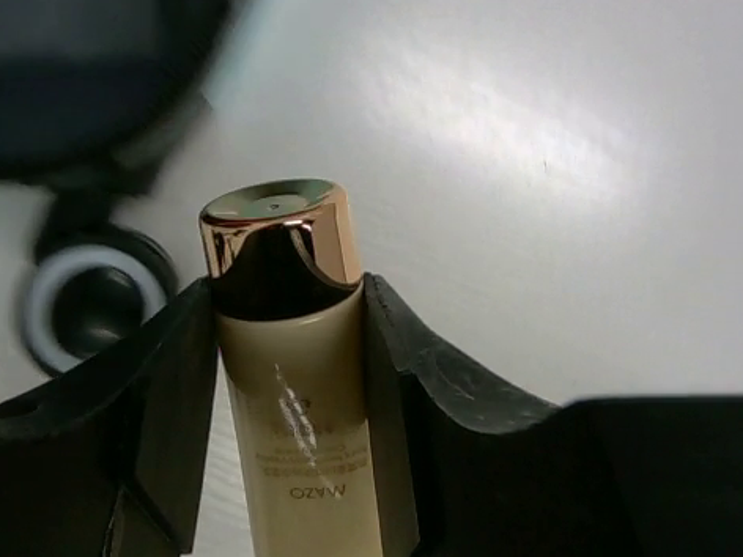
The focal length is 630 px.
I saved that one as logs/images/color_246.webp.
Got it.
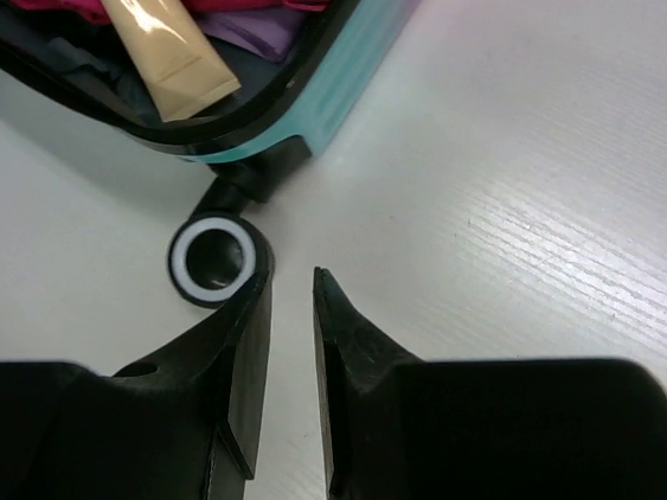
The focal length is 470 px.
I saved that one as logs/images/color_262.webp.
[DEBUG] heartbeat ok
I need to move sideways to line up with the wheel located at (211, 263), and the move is 52 mm left.
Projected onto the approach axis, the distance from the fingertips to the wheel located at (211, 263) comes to 80 mm.
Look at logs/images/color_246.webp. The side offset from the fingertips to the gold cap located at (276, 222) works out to 2 mm left.
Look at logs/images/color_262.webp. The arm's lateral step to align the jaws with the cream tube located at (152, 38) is 74 mm left.
